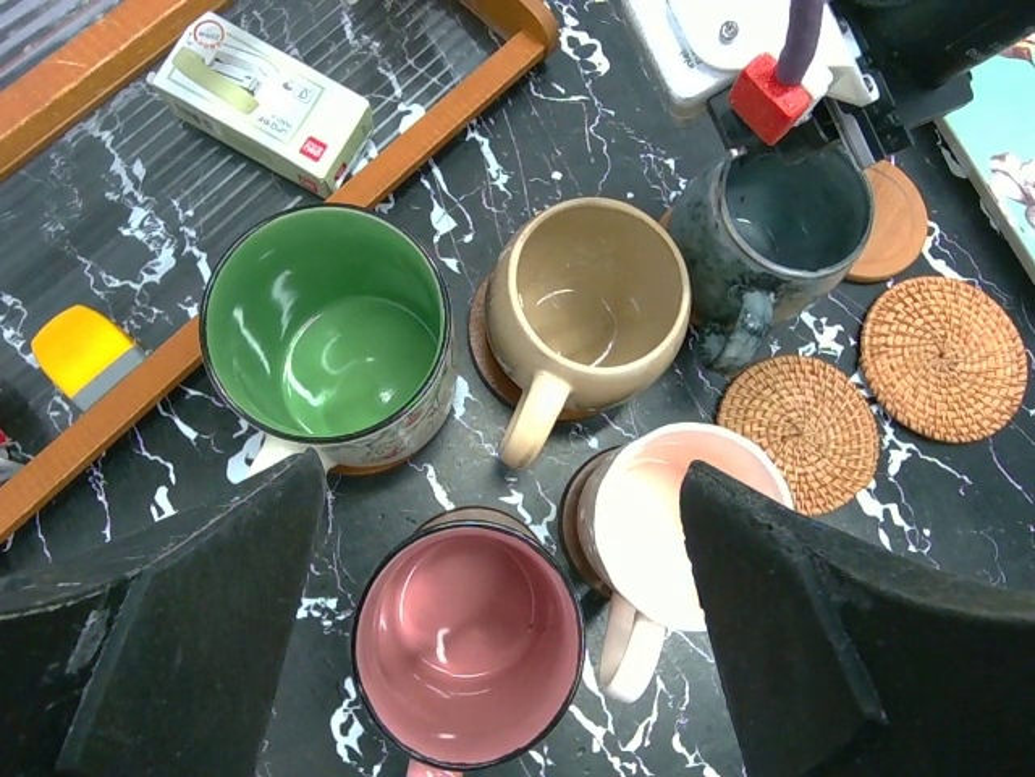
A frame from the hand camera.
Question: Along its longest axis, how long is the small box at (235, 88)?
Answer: Around 11.6 cm

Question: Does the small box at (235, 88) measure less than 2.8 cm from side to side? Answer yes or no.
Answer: No

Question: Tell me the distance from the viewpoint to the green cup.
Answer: Around 35.6 cm

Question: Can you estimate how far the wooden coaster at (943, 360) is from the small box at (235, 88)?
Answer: Around 45.5 cm

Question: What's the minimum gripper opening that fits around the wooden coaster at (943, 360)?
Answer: Around 10.6 cm

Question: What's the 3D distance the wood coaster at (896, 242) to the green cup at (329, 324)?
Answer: Around 35.9 cm

